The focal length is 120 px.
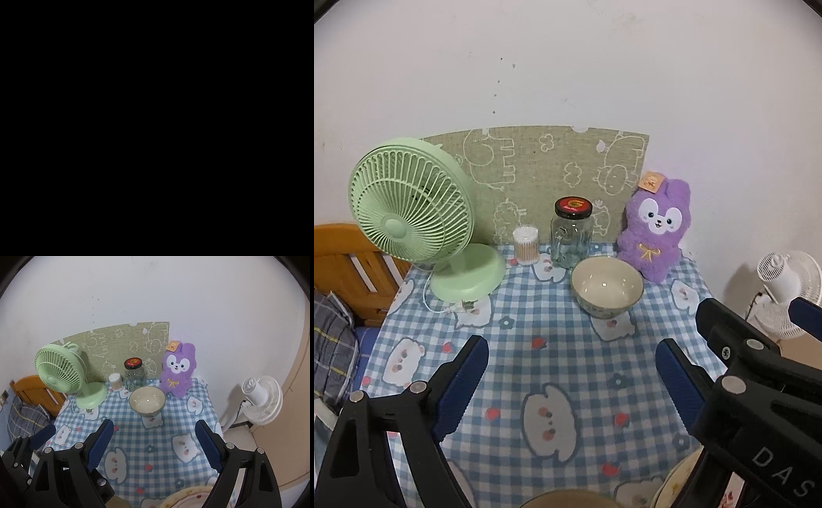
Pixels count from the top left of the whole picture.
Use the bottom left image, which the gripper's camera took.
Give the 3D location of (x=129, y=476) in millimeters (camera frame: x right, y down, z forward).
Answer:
(-72, 255, 275)

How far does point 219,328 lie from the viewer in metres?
0.408

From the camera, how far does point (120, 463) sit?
1.005 feet

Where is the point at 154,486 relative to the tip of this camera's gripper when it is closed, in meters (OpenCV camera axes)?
(0.001, 0.234, 0.123)

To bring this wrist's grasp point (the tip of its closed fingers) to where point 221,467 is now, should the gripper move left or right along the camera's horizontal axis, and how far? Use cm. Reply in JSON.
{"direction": "right", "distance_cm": 4.3}

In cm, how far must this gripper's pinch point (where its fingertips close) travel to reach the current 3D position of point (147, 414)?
25.2

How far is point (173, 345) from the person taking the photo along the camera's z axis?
0.441 metres

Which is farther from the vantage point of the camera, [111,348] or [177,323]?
[111,348]

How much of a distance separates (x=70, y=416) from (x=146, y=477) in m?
0.409

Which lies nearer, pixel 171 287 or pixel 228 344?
pixel 171 287

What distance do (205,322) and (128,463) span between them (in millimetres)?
578

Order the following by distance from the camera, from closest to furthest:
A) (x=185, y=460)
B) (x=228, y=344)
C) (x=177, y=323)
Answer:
(x=185, y=460) → (x=177, y=323) → (x=228, y=344)

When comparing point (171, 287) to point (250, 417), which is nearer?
point (171, 287)

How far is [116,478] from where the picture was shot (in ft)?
0.881

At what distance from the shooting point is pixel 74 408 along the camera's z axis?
0.465m

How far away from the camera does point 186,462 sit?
302mm

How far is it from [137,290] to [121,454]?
1.825 ft

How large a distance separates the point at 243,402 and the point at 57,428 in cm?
92.1

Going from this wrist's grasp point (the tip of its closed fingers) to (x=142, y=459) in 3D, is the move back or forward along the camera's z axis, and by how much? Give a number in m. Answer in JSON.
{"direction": "forward", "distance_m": 0.187}

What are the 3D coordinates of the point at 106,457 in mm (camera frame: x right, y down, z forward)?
(-155, 220, 317)

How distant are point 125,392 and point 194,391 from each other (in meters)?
0.312

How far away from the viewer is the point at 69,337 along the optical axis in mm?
408

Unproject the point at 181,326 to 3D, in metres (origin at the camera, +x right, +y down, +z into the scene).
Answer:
(0.106, -0.247, 0.415)

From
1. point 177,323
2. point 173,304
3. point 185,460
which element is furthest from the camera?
point 177,323

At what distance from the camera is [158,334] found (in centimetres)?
44.2

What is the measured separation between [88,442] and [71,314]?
1.741 feet

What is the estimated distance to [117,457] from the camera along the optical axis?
12.58 inches
